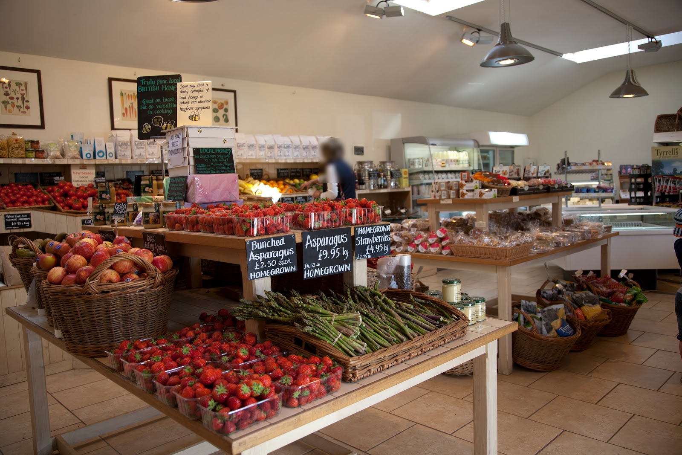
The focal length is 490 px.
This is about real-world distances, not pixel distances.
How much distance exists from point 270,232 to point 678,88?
13.0 metres

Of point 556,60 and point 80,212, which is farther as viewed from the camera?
point 556,60

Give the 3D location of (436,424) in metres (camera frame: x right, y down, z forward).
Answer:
(0.58, 1.21, 3.01)

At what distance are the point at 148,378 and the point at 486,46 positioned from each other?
8.48 metres

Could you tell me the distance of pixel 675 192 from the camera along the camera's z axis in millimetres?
8781

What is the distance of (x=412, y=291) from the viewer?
88.9 inches

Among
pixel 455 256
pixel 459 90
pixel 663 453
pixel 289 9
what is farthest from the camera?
pixel 459 90

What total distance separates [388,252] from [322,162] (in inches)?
120

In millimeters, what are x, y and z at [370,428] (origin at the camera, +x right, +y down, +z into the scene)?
(181, 1230, 3012)

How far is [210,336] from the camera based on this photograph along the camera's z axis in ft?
6.55

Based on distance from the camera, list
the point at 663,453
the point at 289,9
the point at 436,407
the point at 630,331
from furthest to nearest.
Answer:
the point at 289,9 > the point at 630,331 > the point at 436,407 > the point at 663,453

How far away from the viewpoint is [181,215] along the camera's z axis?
7.61 ft

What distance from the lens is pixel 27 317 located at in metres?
2.60

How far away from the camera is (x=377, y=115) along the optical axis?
29.3ft

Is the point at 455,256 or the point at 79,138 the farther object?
the point at 79,138

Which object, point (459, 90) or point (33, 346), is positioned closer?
point (33, 346)

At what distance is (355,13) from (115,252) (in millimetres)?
5061

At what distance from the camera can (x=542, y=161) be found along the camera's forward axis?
45.5 ft

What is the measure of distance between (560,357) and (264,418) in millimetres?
3069

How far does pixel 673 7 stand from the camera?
8.06 meters

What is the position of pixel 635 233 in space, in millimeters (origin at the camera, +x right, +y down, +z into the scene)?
(3578, 78, 5988)

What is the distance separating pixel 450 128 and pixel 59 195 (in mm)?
7917

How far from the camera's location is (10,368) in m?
3.98
